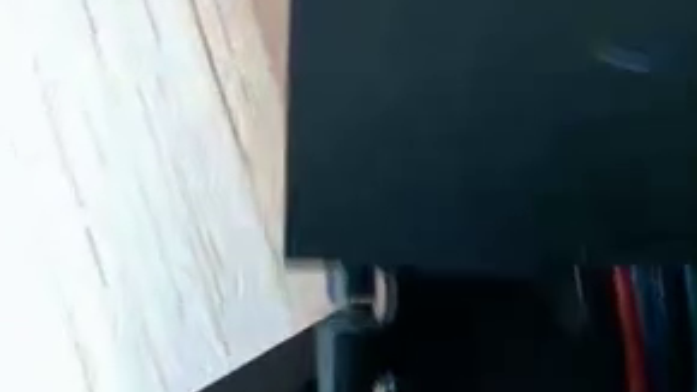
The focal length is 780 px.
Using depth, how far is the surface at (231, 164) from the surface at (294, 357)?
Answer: roughly 5.2 cm
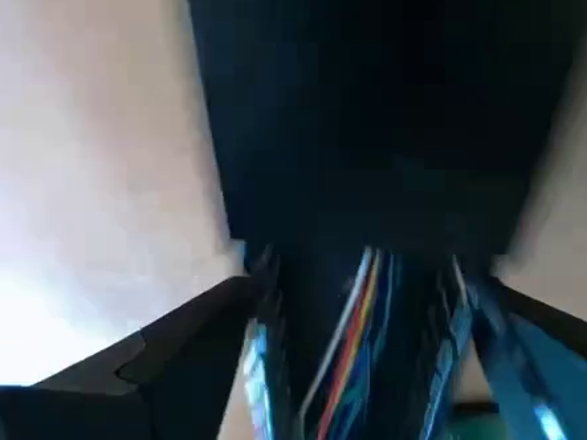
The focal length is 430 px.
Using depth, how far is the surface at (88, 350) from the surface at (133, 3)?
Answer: roughly 15.7 cm
